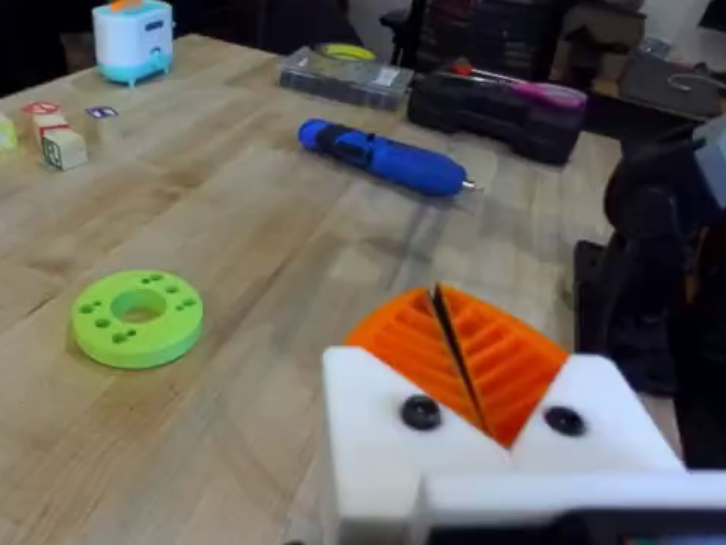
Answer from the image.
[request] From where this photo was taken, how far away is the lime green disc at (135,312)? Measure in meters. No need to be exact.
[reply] 0.40 m
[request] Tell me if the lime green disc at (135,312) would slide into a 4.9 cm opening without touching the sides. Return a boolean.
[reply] false
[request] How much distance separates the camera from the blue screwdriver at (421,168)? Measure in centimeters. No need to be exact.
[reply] 60 cm
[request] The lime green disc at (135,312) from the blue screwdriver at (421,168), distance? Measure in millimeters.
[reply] 353 mm
